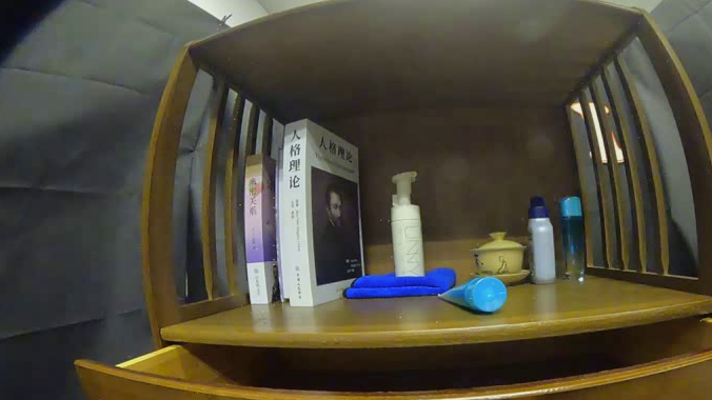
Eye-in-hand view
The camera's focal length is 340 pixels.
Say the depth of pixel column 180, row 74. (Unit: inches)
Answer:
~13.7in
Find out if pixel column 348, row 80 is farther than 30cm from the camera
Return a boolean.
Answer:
true
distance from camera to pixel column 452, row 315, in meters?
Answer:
~0.267m
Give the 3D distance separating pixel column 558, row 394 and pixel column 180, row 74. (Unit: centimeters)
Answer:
~47.6cm
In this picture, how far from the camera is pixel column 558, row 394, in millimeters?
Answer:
~104mm
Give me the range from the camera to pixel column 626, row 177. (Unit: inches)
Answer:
~13.6in
